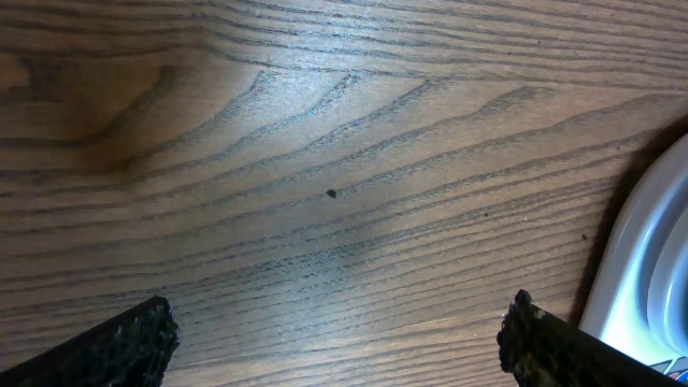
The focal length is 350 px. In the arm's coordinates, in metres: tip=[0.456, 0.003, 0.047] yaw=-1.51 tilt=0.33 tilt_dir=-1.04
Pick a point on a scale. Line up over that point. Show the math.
Scale: at (636, 307)
Where the gripper would land: (305, 237)
Offset right in the picture ~ 0.189 m
Offset up in the picture ~ -0.061 m
Picture right, in the arm's axes = (cos(yaw), sin(yaw)) = (cos(-1.51), sin(-1.51)) = (0.061, -0.998)
Picture up, in the arm's axes = (-sin(yaw), cos(yaw)) = (0.998, 0.061)
Move = offset right * picture right + offset up * picture up = 0.189 * (0.061, -0.998) + (-0.061) * (0.998, 0.061) = (-0.049, -0.192) m
New position = tip + move = (0.456, 0.003) + (-0.049, -0.192) = (0.407, -0.189) m
Distance to move = sqrt((-0.049)**2 + (-0.192)**2) = 0.198 m
Lined up before the move (within 0.02 m)? 0.198 >= 0.02, so no
